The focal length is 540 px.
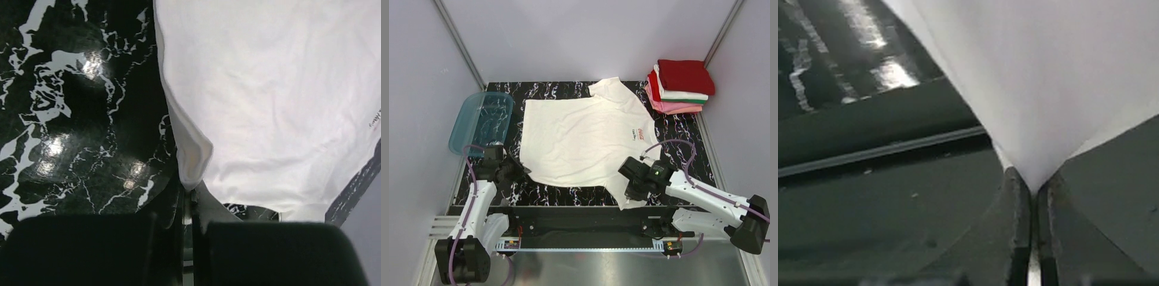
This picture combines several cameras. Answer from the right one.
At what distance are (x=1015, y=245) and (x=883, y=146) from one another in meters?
0.207

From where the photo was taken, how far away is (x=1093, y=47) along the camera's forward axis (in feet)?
0.591

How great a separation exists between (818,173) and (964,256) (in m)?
0.245

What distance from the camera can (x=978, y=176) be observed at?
28.4 centimetres

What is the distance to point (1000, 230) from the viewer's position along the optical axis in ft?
0.327

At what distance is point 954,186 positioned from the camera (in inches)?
11.53

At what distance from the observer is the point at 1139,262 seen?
290 mm

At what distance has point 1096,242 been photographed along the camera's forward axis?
91 mm

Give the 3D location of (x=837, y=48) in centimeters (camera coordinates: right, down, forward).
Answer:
(-6.0, -4.4, 25.7)

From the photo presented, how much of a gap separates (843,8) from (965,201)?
0.119m

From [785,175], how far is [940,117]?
11.6 centimetres

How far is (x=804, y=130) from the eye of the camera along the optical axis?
0.981 feet

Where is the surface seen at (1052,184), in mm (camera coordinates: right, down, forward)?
(20, 10, 127)

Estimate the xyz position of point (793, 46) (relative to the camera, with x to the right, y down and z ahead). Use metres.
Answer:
(-0.081, -0.046, 0.264)

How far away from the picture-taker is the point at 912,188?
30.4cm

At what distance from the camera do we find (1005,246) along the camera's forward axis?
9.1 cm

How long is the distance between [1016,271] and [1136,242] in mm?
221
